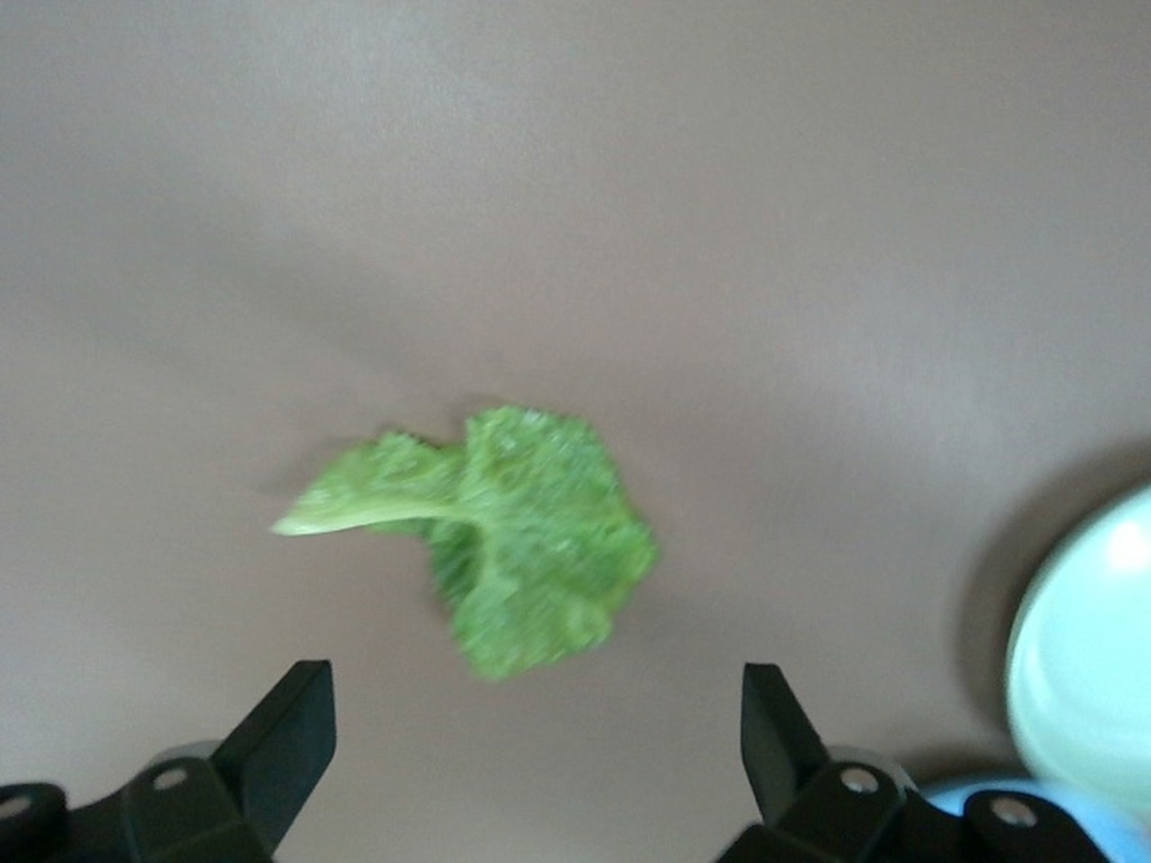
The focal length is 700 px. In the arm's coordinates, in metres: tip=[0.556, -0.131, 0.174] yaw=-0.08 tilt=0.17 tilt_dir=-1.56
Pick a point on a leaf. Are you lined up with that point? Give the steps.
Leaf: pixel (529, 525)
Spot straight below the gripper: (553, 481)
Error right in the image ≈ -0.012 m
Error up in the image ≈ -0.019 m
Image right, in the arm's axes = (cos(yaw), sin(yaw)) = (cos(-0.08), sin(-0.08)) = (0.997, -0.080)
Image up, in the arm's axes = (-sin(yaw), cos(yaw)) = (0.080, 0.997)
Move = error right * image right + error up * image up = -0.012 * (0.997, -0.080) + (-0.019) * (0.080, 0.997) = (-0.013, -0.018) m
New position = tip + move = (0.556, -0.131) + (-0.013, -0.018) = (0.543, -0.149) m
Length of the move = sqrt((-0.013)^2 + (-0.018)^2) = 0.022 m
Lined up (within 0.02 m)? 0.022 >= 0.02, so no
